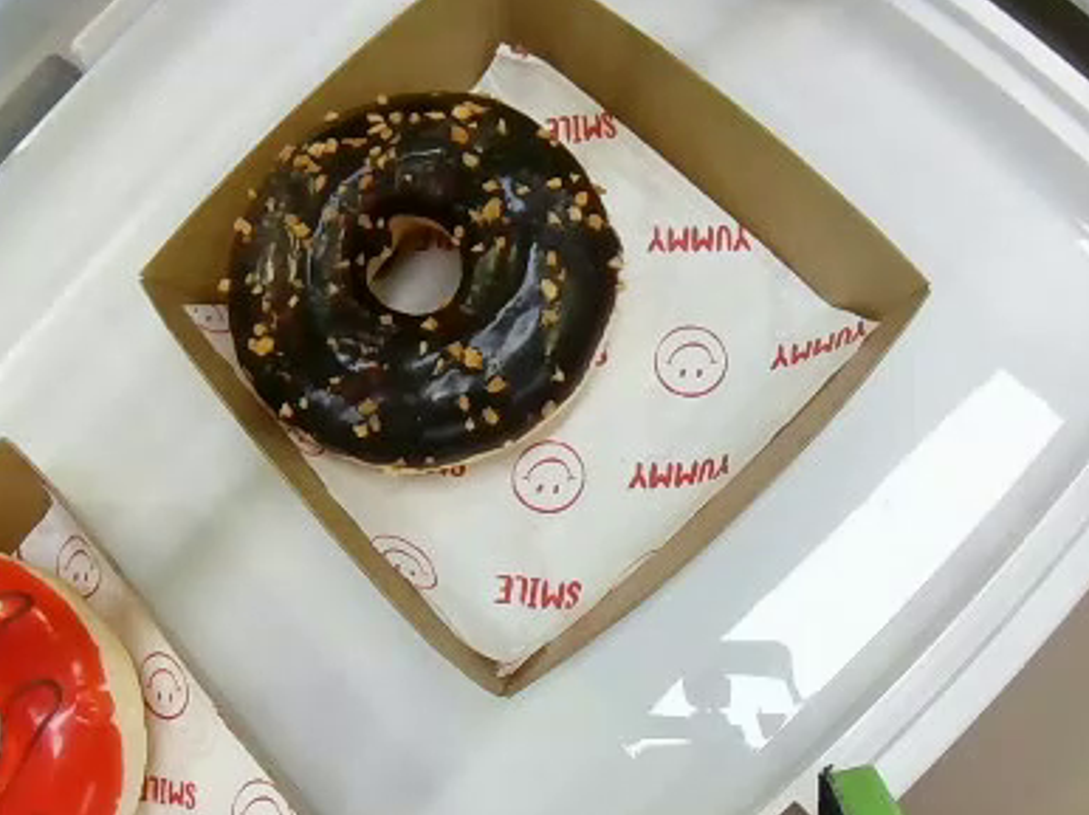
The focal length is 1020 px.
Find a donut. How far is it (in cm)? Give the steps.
Location: (410, 390)
Edge pixels: (237, 349), (604, 211)
Apparent size = sqrt((604 - 237)^2 + (349 - 211)^2) = 392 px
Physical size ≈ 9.1 cm
Depth = focal length * physical size / apparent size = 1020 * 9.1 / 392 = 23.7 cm
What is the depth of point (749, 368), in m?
0.23
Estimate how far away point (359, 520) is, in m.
0.25
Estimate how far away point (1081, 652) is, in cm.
21.2
